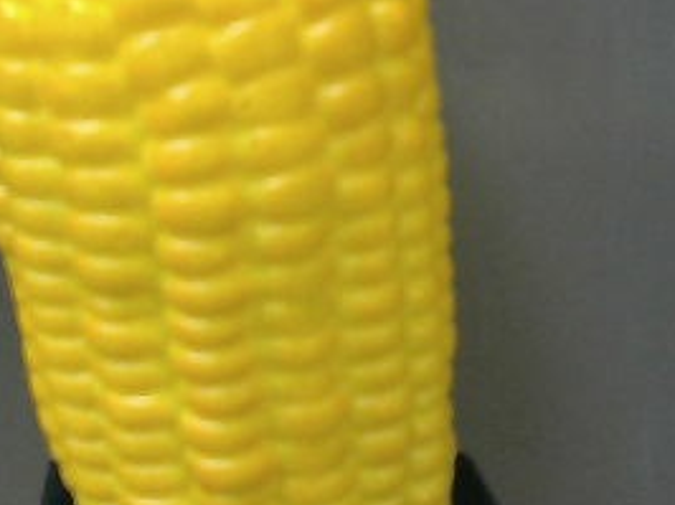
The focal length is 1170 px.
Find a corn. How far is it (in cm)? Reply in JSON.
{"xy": [201, 74], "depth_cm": 10.4}
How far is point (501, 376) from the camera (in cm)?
16.7
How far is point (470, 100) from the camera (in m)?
0.154
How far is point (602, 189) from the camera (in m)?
0.157
